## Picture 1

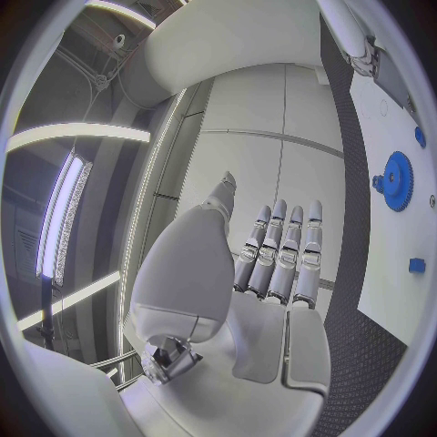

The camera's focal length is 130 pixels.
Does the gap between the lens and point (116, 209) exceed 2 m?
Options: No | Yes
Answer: No
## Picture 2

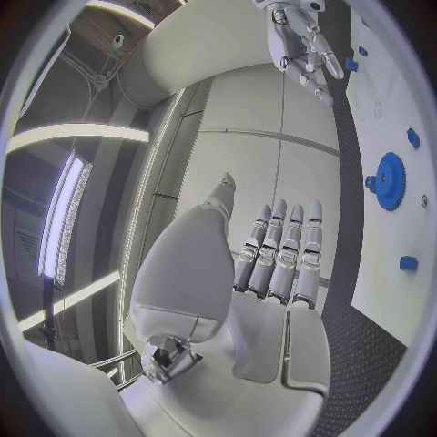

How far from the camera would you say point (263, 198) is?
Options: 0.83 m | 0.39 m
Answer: 0.83 m
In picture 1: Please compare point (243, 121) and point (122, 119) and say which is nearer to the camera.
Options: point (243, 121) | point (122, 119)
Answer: point (243, 121)
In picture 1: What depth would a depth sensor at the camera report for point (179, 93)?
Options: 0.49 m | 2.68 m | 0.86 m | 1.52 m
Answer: 1.52 m
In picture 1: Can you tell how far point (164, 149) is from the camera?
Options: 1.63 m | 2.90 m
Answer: 1.63 m
